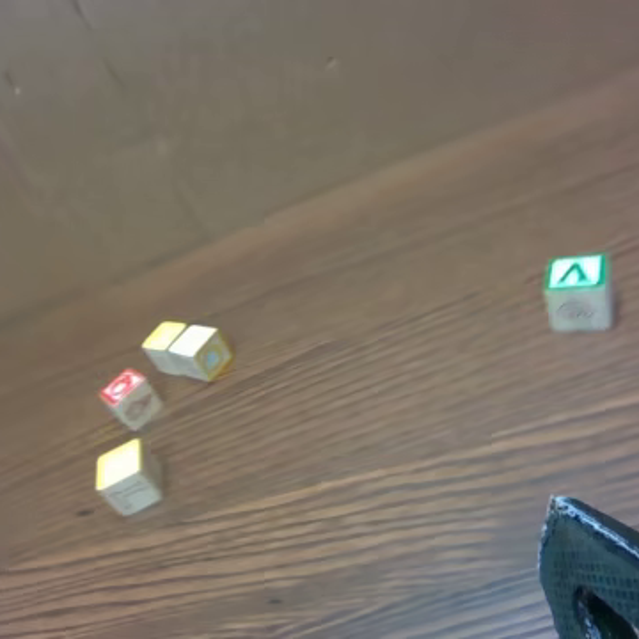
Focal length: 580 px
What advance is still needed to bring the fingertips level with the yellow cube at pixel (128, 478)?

0.204 metres

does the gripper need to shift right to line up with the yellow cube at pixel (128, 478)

No

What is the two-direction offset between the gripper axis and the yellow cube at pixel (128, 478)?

Left 0.080 metres, then down 0.162 metres

